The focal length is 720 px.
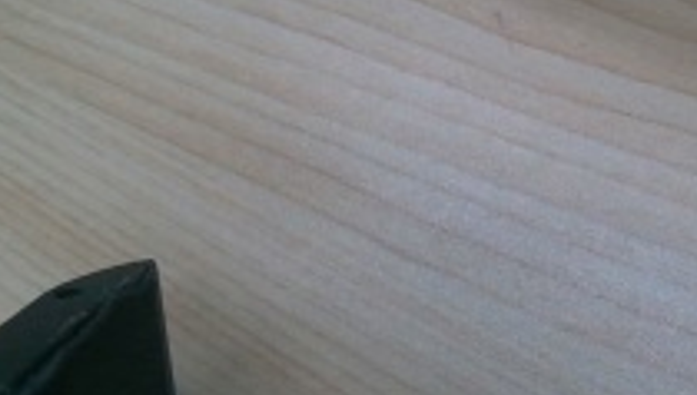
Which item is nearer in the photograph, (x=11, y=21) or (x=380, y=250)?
(x=380, y=250)

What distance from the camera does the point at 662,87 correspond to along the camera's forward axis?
11.6 centimetres

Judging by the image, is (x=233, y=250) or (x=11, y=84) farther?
(x=11, y=84)

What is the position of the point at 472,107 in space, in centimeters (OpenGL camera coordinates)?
(2.1, 1.5, -11.9)

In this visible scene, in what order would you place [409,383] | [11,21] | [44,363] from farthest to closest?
[11,21] > [409,383] > [44,363]

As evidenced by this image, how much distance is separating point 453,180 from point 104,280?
55 mm

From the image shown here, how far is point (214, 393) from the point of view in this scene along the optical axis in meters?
0.10

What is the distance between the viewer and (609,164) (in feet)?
0.36

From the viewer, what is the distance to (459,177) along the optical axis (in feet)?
0.37

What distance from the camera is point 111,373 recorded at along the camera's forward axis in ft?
0.24

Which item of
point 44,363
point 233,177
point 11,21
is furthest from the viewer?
point 11,21

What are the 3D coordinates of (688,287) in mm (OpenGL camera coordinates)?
(50, -13, -99)

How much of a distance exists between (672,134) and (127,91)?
91mm

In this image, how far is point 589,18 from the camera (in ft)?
0.41

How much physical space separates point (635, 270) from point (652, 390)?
18mm

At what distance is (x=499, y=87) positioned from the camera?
0.12m

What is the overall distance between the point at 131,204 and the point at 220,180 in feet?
0.05

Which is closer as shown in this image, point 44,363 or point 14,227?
point 44,363

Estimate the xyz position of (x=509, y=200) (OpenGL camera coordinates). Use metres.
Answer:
(0.025, 0.000, -0.110)

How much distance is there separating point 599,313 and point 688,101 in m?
0.04

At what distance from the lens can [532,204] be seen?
0.358ft

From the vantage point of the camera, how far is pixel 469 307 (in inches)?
4.04

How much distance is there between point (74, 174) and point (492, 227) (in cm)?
6.7
